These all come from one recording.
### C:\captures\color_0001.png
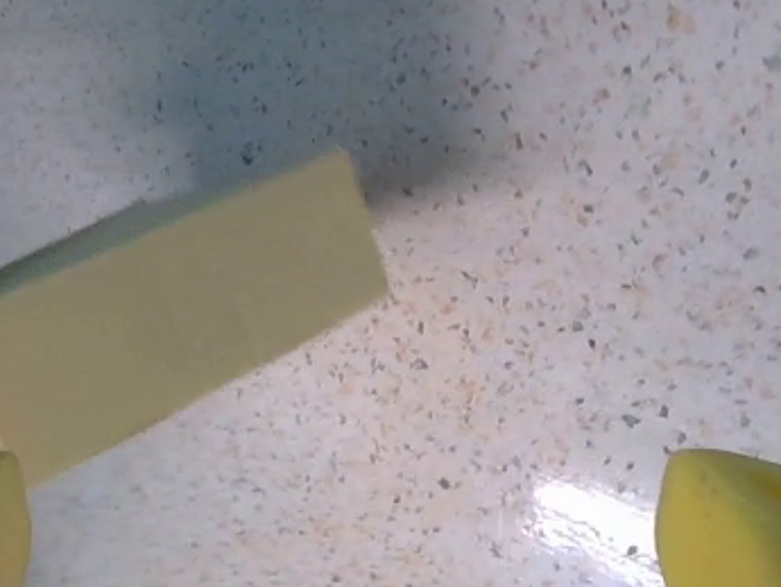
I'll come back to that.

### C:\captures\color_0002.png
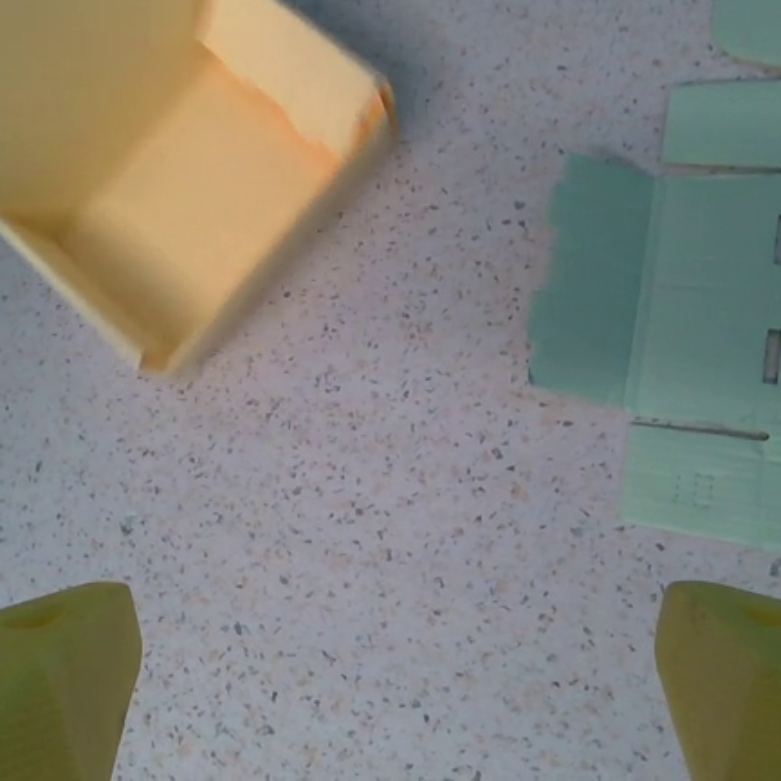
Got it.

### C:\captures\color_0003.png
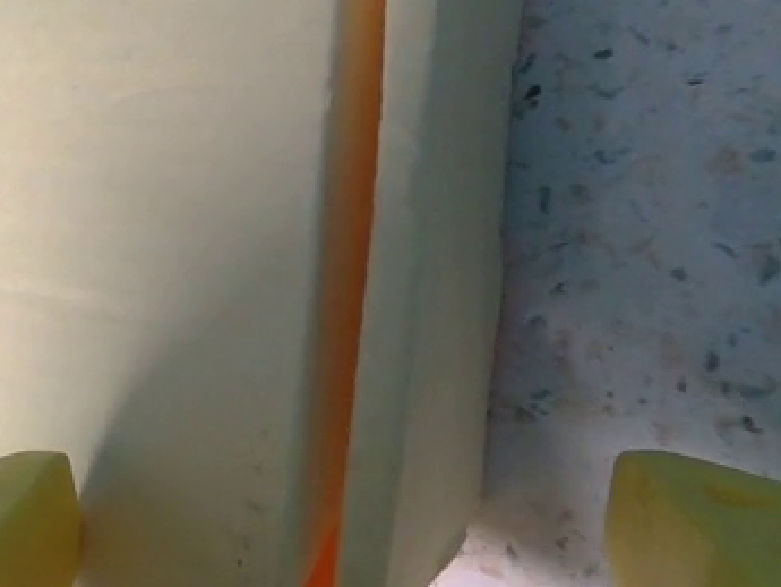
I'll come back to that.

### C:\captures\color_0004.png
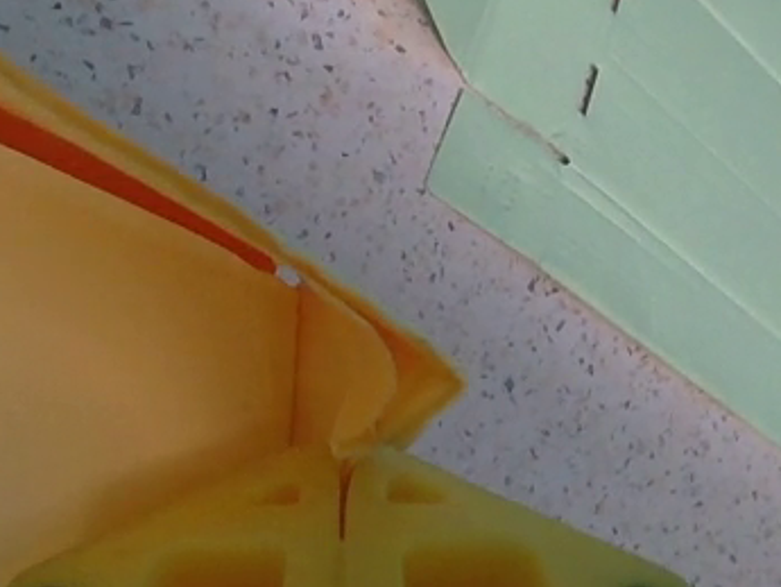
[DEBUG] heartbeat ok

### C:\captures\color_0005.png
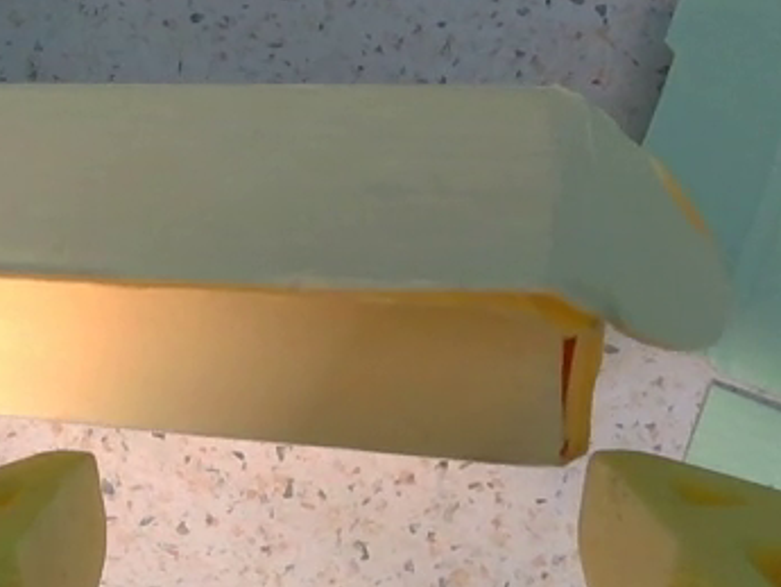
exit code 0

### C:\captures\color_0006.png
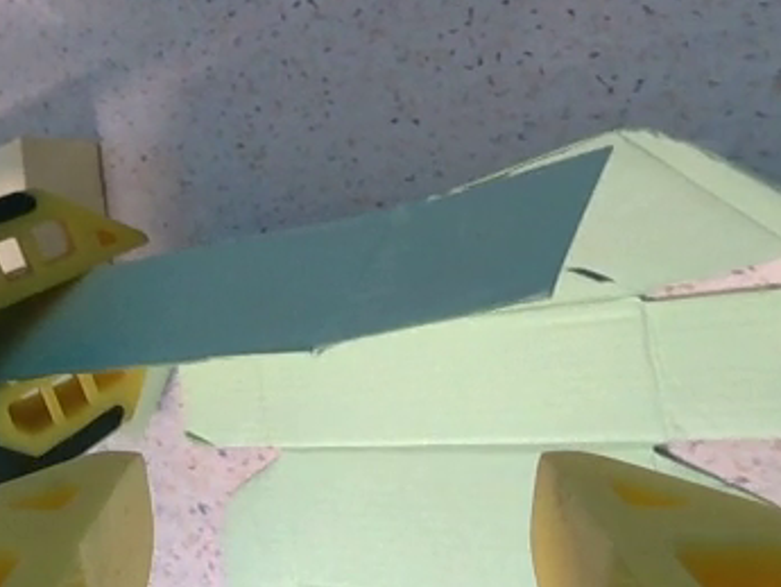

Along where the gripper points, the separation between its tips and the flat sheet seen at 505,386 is 13.8 centimeters.
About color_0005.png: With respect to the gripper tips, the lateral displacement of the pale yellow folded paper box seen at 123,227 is 2.6 centimeters left.
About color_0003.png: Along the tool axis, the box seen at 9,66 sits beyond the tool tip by 3.4 centimeters.
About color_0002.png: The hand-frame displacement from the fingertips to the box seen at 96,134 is 14.2 centimeters left, 1.8 centimeters up and 28.2 centimeters forward.
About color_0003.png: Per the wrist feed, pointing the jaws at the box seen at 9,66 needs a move up.
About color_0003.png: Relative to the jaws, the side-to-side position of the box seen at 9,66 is 4.0 centimeters left.
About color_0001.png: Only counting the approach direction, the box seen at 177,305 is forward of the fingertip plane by 9.1 centimeters.
